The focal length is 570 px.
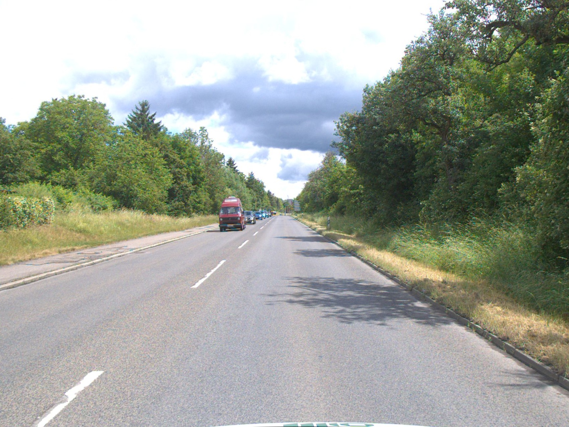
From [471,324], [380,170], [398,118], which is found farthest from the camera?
[380,170]

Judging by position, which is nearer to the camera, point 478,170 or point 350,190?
point 478,170

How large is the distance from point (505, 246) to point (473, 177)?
7753 mm

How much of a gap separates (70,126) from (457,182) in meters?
55.3

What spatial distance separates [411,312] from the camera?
8826 millimetres

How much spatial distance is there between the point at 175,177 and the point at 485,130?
45.7 m

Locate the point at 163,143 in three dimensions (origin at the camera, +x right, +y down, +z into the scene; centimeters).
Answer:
(-1352, -743, 6472)

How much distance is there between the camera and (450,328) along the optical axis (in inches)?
299

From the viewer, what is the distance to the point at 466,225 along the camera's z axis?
2103 centimetres

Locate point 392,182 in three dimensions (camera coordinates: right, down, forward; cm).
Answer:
(550, -151, 2903)

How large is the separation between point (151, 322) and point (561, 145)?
8.71 metres

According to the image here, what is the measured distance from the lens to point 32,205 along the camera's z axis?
2777cm

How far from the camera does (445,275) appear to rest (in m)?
12.7

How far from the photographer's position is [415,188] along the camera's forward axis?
28929 millimetres

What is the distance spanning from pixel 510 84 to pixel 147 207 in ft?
140

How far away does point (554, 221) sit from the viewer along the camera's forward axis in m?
11.8

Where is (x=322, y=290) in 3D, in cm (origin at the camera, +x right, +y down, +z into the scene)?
(73, 142, 1110)

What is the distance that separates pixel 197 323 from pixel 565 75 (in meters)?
8.71

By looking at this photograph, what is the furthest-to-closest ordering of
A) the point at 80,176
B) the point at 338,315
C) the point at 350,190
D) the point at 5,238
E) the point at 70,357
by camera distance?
the point at 80,176 > the point at 350,190 > the point at 5,238 > the point at 338,315 > the point at 70,357

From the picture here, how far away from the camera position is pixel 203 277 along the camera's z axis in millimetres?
13052

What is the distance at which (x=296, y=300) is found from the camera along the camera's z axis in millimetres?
9798

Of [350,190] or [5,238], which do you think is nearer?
[5,238]

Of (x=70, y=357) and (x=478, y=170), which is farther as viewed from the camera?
(x=478, y=170)
